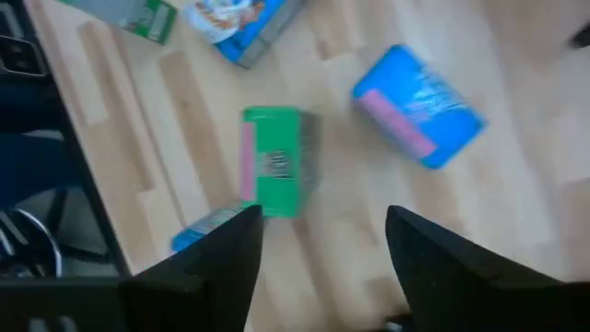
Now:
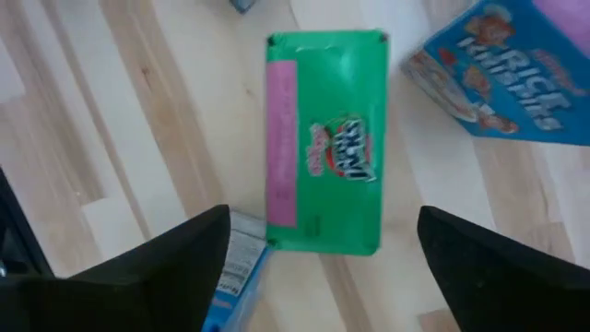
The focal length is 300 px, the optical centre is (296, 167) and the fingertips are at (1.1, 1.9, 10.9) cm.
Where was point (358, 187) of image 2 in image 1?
[285, 182]
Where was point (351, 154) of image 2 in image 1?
[281, 166]
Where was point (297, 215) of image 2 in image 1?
[256, 195]
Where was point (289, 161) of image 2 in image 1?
[251, 170]
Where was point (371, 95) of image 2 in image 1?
[290, 141]
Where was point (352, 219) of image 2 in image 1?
[281, 197]
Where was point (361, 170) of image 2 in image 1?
[287, 174]
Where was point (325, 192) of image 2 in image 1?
[270, 184]
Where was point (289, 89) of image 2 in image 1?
[251, 137]
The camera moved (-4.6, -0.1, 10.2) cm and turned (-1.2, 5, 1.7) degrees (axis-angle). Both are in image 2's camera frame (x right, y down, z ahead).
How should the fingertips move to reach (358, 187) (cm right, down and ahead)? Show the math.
In image 1: (285, 182)
Lens distortion: small
Corrected for the turn = (285, 182) rotated by (1.2, -5, -1.7) degrees = (259, 176)
Disparity in x = 259 - 358 = -99 px
Pixels from centre = 259 - 296 = -37 px
Depth = (focal length * move right - pixels from centre * move ahead) / disparity = (300 * (-4.6) - (-37) * 10.2) / (-99) = (-1380 - (-377.4)) / (-99) = -1002.6 / (-99) = 10.1 cm
Right of the camera = (x - centre x) * depth / focal length = (358 - 296) * 10.1 / 300 = 2.1 cm
Down from the camera = (y - centre y) * depth / focal length = (187 - 167) * 10.1 / 300 = 0.7 cm
From the fingertips = (right, down, depth) - fingertips = (2.1, 0.7, 10.1) - (1.1, 1.9, 10.9) = (1.0, -1.2, -0.8) cm
Between the fingers? maybe
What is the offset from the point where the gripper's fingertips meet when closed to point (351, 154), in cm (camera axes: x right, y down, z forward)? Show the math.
In image 1: (281, 166)
Lens distortion: small
Corrected for the turn = (281, 166) rotated by (1.2, -5, -1.7) degrees = (254, 161)
Disparity in x = 254 - 351 = -97 px
Pixels from centre = 254 - 296 = -42 px
Depth = (focal length * move right - pixels from centre * move ahead) / disparity = (300 * (-4.6) - (-42) * 10.2) / (-97) = (-1380 - (-428.4)) / (-97) = -951.6 / (-97) = 9.8 cm
Right of the camera = (x - centre x) * depth / focal length = (351 - 296) * 9.8 / 300 = 1.8 cm
Down from the camera = (y - centre y) * depth / focal length = (154 - 167) * 9.8 / 300 = -0.4 cm
From the fingertips = (right, down, depth) - fingertips = (1.8, -0.4, 9.8) - (1.1, 1.9, 10.9) = (0.7, -2.3, -1.1) cm
Between the fingers? no
